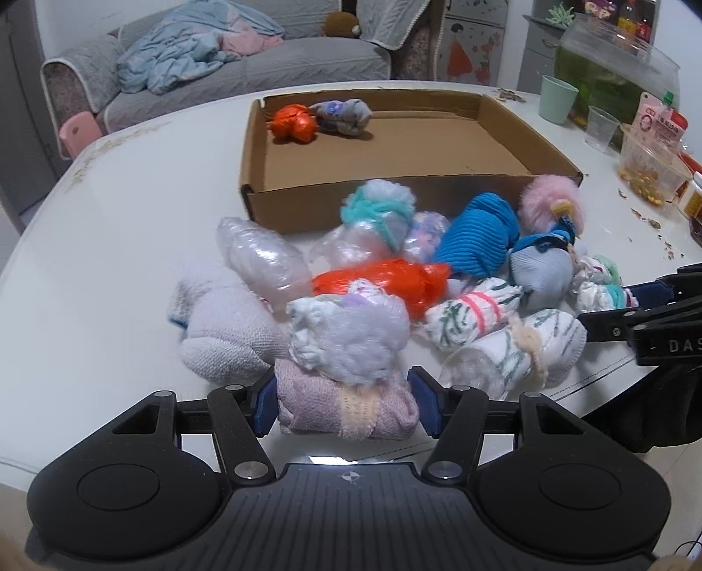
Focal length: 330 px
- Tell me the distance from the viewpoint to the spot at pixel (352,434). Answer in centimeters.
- 11.8 cm.
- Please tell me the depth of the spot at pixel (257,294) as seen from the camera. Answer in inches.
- 7.4 in.
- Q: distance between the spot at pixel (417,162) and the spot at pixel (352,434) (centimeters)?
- 29.0 cm.
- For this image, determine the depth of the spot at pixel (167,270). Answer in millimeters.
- 235 mm.
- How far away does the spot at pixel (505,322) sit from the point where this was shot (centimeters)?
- 18.9 cm.
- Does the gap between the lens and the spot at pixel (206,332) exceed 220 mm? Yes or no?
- No.
